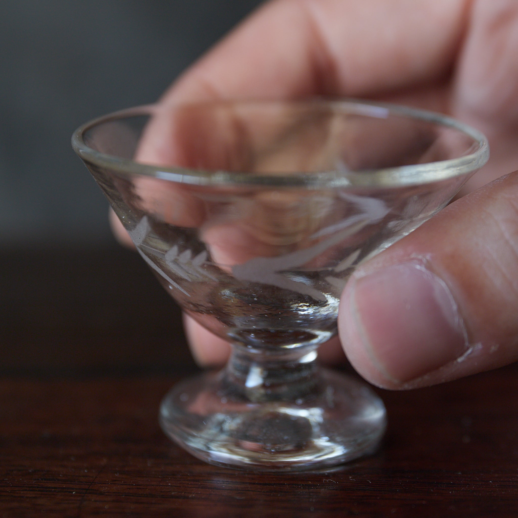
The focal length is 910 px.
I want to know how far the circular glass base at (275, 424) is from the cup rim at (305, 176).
4.3 cm
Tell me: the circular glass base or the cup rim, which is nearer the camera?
the cup rim
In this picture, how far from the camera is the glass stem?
13.8 cm
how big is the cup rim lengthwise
5.0 cm
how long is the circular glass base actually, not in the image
3.3 cm
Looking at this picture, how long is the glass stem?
1.4 cm
